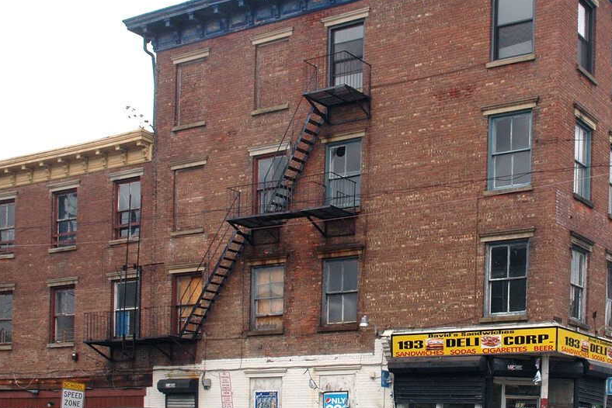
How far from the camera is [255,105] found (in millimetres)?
31004

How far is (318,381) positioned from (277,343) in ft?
5.88

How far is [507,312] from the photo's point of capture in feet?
83.7

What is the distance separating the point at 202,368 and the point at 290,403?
132 inches

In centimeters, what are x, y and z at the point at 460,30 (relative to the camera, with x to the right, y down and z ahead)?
(395, -445, 2712)

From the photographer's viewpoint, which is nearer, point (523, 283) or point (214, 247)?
point (523, 283)

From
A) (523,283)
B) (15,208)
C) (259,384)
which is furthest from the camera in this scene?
(15,208)

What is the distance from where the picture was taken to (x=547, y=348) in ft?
79.4

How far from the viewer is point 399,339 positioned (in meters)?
26.6

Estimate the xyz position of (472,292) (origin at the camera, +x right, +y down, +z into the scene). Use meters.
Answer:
(4.06, 2.15, 25.85)

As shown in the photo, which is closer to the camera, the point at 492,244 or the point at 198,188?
the point at 492,244

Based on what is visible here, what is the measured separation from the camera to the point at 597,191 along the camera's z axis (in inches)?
1090

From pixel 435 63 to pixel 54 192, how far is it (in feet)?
48.3

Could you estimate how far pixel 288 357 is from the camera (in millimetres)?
29251

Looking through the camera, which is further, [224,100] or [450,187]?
[224,100]

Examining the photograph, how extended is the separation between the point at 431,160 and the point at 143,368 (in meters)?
11.5

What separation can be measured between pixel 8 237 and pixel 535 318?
65.6 ft

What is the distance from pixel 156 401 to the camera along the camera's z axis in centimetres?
3202

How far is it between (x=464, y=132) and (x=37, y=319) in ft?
54.2

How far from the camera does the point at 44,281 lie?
35465mm

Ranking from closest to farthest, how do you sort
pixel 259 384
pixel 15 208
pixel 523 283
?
pixel 523 283, pixel 259 384, pixel 15 208

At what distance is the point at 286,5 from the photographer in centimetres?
3087

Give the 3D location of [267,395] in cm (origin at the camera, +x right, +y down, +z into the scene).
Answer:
(-106, 529, 2964)
